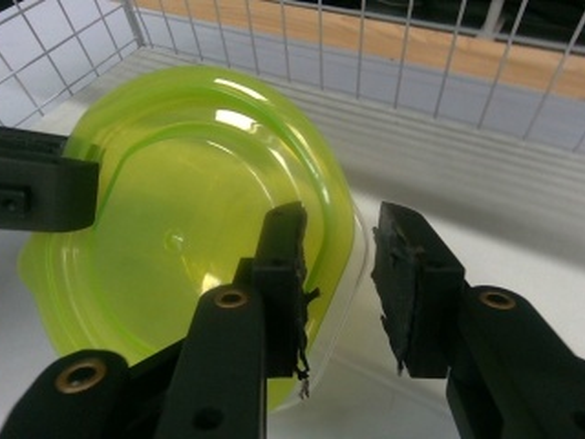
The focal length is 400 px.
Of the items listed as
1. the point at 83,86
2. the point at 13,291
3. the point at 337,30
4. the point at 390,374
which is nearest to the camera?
the point at 390,374

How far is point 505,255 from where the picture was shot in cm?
17.6

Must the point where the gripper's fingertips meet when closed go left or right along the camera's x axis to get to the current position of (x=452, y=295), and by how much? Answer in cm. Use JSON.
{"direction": "right", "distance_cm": 1.8}

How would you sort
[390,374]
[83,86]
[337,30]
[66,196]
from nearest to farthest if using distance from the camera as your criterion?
[66,196] → [390,374] → [83,86] → [337,30]

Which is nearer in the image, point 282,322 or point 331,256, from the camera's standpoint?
point 282,322

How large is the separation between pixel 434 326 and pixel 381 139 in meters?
0.171

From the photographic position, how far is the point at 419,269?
7.1 centimetres

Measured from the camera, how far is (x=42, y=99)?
30.7 cm

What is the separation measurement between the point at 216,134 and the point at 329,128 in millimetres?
131

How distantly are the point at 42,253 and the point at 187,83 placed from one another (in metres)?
0.069

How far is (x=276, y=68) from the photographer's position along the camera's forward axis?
28.6 centimetres

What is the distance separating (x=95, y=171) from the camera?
11.3 centimetres

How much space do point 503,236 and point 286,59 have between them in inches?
7.05

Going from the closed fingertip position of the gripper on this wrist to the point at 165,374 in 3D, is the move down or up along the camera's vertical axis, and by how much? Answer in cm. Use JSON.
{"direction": "down", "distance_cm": 1.7}

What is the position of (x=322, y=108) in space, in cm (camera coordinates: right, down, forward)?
(1.9, -7.0, 25.1)

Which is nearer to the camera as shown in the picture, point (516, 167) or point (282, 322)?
point (282, 322)

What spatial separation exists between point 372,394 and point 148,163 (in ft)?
0.396

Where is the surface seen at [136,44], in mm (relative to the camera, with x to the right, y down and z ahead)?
(-128, -143, 327)

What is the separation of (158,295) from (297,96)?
178 millimetres

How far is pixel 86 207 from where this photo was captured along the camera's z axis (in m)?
0.114

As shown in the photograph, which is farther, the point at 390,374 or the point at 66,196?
the point at 390,374

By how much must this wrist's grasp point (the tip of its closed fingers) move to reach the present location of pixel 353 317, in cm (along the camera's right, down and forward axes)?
(1.4, 3.4, 5.3)

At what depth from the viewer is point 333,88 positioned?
0.866 ft

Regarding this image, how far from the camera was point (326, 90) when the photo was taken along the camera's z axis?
0.263m

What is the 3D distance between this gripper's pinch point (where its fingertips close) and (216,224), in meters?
0.036

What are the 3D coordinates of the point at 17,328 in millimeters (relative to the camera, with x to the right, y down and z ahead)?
(-130, 51, 189)

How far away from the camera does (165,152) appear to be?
0.404 ft
